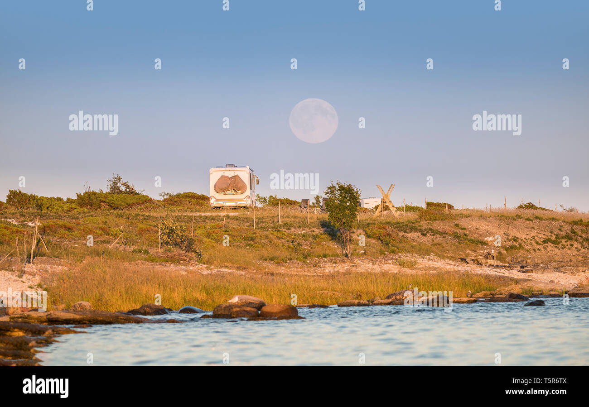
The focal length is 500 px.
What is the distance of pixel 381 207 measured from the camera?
5806 cm

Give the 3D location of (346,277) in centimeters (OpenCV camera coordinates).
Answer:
(258, 367, 2497)

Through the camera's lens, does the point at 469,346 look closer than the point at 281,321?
Yes

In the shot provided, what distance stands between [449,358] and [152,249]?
74.6 feet

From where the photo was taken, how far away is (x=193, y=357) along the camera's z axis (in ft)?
37.5

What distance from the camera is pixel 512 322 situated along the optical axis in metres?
16.0

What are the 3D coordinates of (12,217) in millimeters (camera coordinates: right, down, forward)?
(-23448, 1132, 41844)

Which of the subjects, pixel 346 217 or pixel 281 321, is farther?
pixel 346 217

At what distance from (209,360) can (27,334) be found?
5028 millimetres

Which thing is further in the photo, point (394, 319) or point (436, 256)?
point (436, 256)

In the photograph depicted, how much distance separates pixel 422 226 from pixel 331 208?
13.1 metres

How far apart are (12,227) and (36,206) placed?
1162 inches

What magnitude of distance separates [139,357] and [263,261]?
19.6m

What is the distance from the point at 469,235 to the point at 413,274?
21.3m

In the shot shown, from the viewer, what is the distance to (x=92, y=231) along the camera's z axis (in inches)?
1366

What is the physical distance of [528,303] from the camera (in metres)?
19.5

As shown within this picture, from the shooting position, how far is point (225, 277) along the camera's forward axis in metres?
23.3

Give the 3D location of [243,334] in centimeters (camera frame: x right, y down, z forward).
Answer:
(-143, 366, 1405)

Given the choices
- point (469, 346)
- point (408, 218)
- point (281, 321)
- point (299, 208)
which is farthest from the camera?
point (299, 208)

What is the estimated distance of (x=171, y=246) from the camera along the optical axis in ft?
102

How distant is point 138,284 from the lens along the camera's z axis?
19.2m

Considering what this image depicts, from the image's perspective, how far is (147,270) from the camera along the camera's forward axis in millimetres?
22844
